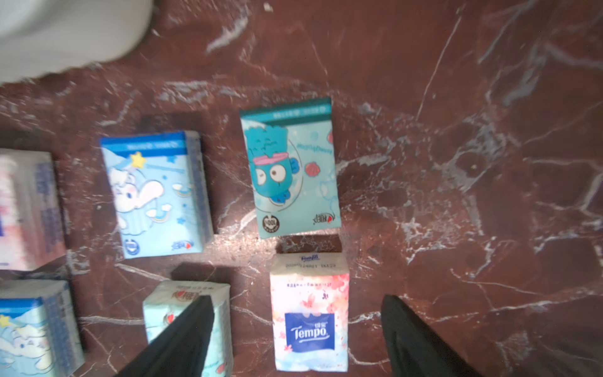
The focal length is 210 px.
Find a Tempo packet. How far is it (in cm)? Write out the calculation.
Position in the image: (309, 326)
Edges: (272, 312), (348, 312)
Apparent span = 348 - 272 = 76 px
Physical span ≈ 5.1 cm
Depth = focal length * physical span / apparent span = 210 * 5.1 / 76 = 14.1 cm
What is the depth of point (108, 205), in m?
0.162
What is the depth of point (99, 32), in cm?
10.5
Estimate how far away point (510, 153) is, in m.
0.145
